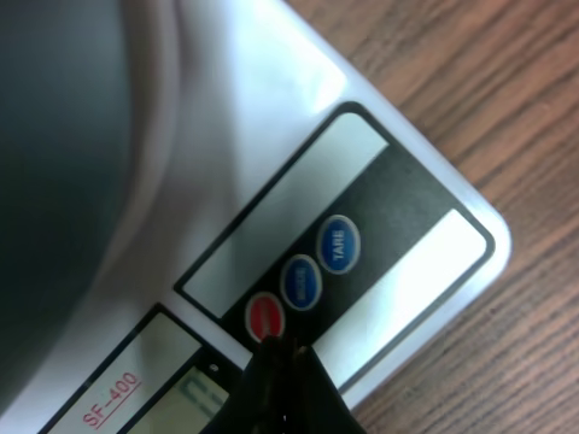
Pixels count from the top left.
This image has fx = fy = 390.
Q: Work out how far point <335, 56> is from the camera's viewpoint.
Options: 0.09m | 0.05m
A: 0.09m
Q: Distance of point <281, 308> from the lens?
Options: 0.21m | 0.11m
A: 0.11m
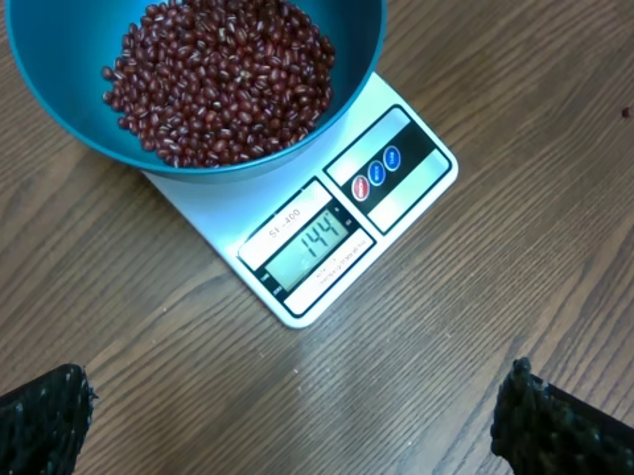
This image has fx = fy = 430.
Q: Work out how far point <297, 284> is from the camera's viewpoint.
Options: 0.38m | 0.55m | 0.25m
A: 0.25m
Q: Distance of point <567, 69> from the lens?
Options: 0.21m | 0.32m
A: 0.32m
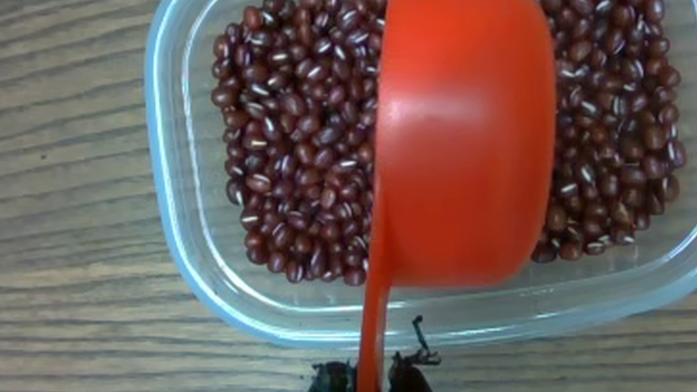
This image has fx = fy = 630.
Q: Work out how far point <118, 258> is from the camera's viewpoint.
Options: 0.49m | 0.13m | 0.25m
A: 0.25m
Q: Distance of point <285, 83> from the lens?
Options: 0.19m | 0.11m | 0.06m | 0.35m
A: 0.19m
